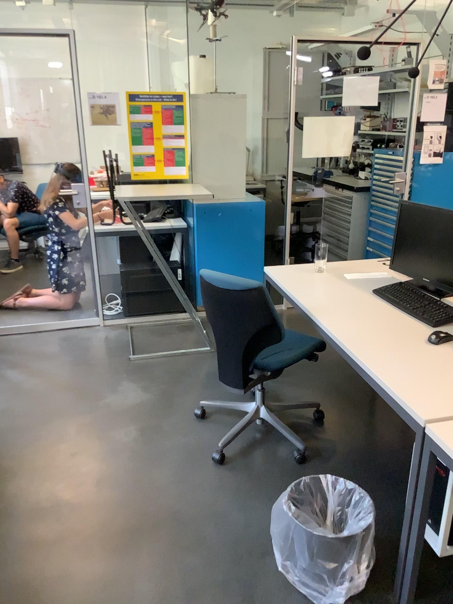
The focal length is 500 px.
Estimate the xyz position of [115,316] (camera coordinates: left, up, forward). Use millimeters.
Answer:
(893, -169, 4086)

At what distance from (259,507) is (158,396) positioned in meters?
1.05

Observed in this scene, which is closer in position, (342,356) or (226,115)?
(342,356)

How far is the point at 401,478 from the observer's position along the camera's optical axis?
227 cm

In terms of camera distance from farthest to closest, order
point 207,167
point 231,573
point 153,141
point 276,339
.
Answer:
point 207,167
point 153,141
point 276,339
point 231,573

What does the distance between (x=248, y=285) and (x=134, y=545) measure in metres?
1.11

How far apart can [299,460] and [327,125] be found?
268 centimetres

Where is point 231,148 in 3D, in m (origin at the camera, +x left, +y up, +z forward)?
(-0.04, 1.12, 3.83)

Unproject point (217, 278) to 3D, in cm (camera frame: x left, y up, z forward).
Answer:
(4, 7, 210)

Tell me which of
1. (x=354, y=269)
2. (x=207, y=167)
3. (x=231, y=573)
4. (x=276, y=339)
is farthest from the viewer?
(x=207, y=167)

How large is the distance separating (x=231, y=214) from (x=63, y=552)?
2.71 meters

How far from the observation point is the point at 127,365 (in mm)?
3342

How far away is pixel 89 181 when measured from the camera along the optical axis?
3.55 m

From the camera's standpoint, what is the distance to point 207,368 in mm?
3289

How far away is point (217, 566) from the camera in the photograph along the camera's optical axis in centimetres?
184

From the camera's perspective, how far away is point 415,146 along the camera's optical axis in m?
4.16

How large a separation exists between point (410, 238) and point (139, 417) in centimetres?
173

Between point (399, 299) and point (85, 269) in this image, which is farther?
point (85, 269)

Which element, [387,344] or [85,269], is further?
[85,269]

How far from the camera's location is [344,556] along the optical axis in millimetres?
1646

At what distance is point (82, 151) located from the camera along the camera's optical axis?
3.52 metres

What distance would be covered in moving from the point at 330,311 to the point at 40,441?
159 centimetres

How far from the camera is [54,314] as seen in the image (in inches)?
167
